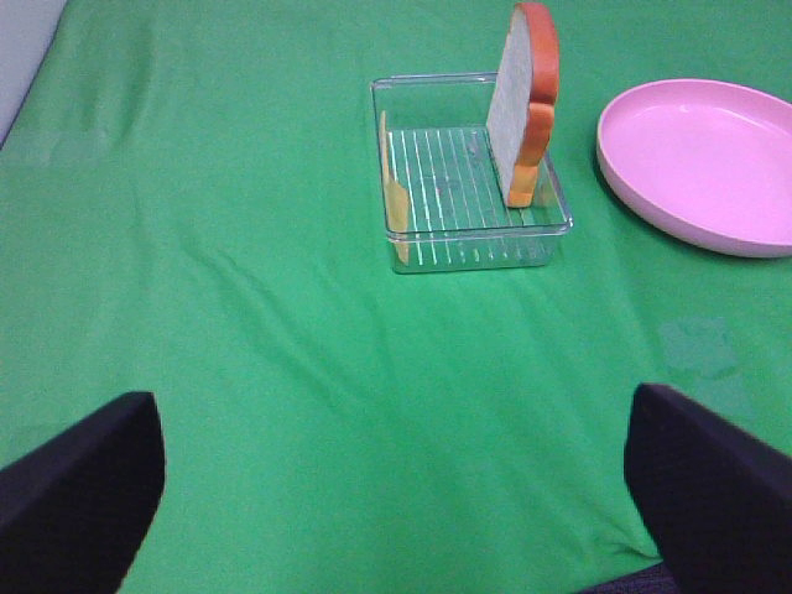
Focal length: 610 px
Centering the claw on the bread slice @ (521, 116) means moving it 10cm to the right and 2cm up.
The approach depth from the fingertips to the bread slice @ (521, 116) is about 36cm.
